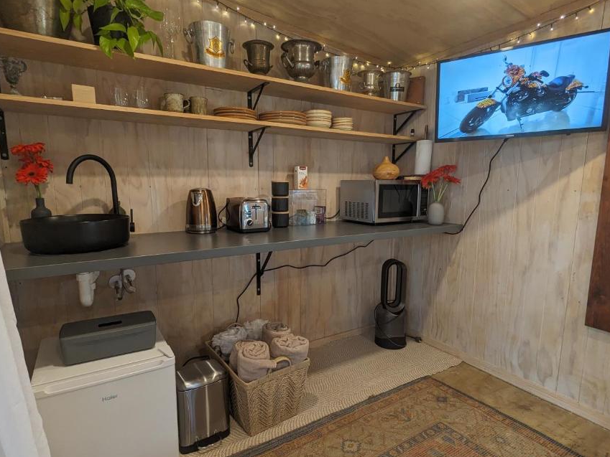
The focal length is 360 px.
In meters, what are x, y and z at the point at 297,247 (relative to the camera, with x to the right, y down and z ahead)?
(-0.04, 0.09, 1.66)

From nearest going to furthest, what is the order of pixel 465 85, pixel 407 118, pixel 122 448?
pixel 122 448 < pixel 465 85 < pixel 407 118

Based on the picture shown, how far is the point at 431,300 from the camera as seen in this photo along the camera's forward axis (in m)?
2.63

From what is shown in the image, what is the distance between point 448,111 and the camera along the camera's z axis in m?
2.09

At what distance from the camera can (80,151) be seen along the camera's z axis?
5.41 feet

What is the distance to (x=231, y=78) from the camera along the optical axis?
176 cm

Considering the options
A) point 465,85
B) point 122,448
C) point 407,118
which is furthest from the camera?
point 407,118

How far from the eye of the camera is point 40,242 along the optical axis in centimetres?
125

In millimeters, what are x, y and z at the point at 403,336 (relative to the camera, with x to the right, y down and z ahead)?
(720, 794, 2597)

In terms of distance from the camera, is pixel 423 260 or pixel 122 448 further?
pixel 423 260

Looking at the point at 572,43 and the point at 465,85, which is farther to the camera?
the point at 465,85

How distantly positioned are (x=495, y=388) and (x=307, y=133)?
1873mm

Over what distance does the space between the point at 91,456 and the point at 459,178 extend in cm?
239

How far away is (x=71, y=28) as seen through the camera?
1497mm

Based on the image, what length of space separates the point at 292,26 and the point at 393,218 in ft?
4.26

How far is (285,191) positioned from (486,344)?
1613 mm

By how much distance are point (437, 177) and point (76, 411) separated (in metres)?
2.16

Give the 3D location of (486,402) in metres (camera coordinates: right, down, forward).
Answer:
(1.00, 0.96, 1.95)

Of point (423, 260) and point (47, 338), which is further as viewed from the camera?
point (423, 260)

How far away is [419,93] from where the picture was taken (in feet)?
8.15

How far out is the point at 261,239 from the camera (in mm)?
1691

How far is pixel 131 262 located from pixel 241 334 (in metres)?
0.84

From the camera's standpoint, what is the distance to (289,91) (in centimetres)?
202
